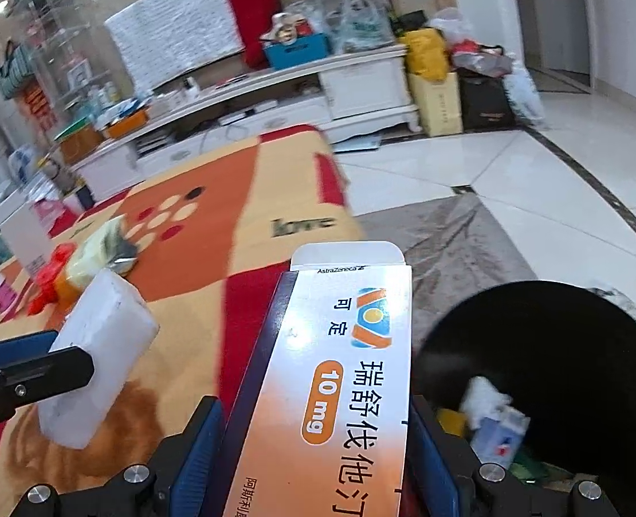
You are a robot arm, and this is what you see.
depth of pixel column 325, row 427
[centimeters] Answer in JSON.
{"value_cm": 9.2}

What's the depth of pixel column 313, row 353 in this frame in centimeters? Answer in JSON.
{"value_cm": 11.3}

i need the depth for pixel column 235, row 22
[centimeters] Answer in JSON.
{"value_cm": 163.4}

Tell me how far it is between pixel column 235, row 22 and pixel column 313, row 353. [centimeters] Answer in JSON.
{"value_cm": 210.4}

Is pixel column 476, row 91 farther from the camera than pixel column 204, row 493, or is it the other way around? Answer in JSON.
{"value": "pixel column 476, row 91"}

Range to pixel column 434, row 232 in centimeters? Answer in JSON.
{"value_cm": 108.0}

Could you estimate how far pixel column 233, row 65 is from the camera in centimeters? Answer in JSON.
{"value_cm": 182.0}

